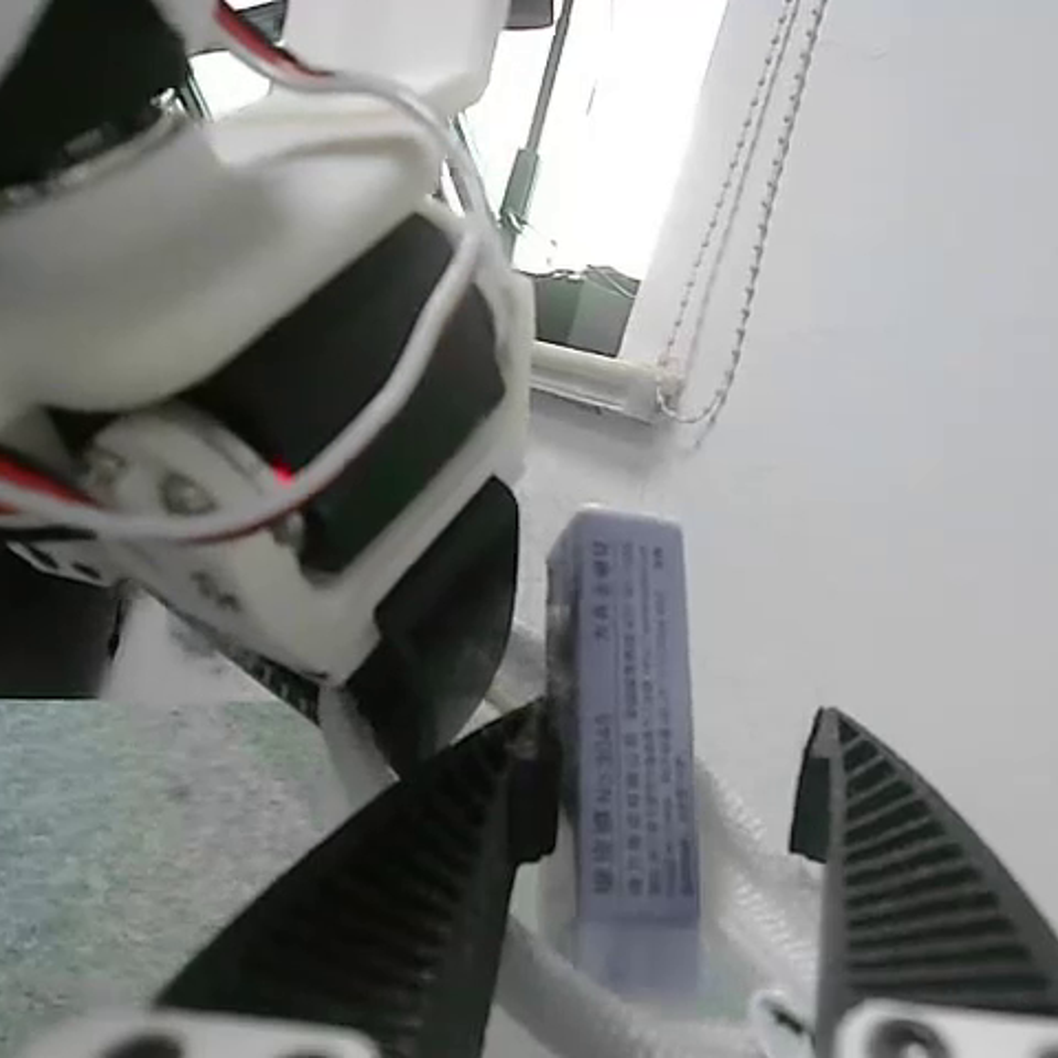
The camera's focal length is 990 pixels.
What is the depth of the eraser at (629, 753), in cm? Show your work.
True size ≈ 1.6 cm
Edges: (568, 756), (694, 750)
Size in the image = √((694 - 568)² + (756 - 750)²) = 126 px
Depth = focal length · true size / size in the image = 990 · 1.6 / 126 = 12.6 cm
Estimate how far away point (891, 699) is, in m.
0.479
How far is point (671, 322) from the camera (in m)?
0.635
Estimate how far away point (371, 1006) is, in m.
0.079
